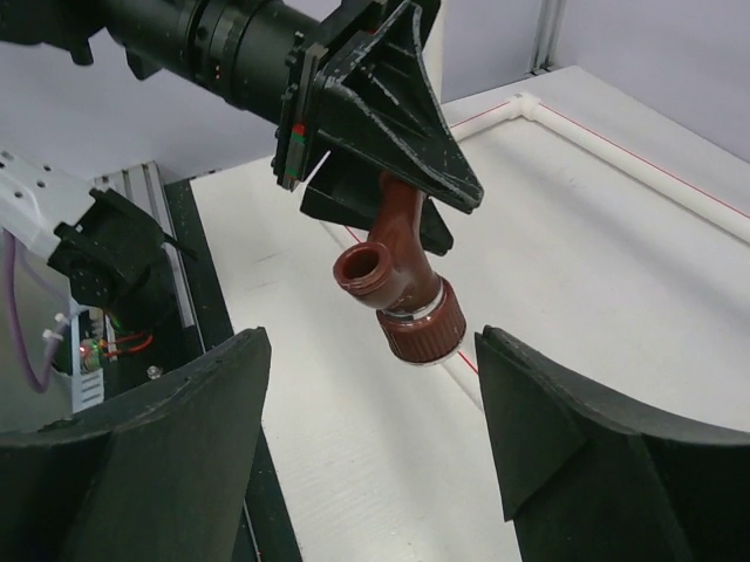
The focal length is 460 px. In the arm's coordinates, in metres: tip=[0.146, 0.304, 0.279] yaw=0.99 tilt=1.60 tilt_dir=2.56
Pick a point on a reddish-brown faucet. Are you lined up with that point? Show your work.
Reddish-brown faucet: pixel (387, 272)
Spot straight below the gripper: (392, 535)
Error right in the image ≈ 0.006 m
Error up in the image ≈ 0.020 m
Image right, in the arm's axes = (cos(yaw), sin(yaw)) = (cos(0.99), sin(0.99)) = (0.549, 0.836)
Image up, in the arm's axes = (-sin(yaw), cos(yaw)) = (-0.836, 0.549)
Move = error right × image right + error up × image up = 0.006 × (0.549, 0.836) + 0.020 × (-0.836, 0.549) = (-0.013, 0.016) m
New position = tip + move = (0.146, 0.304) + (-0.013, 0.016) = (0.133, 0.320) m
Distance to move = √((-0.013)² + 0.016²) = 0.021 m
Lined up (within 0.02 m)? 0.021 ≥ 0.02, so no
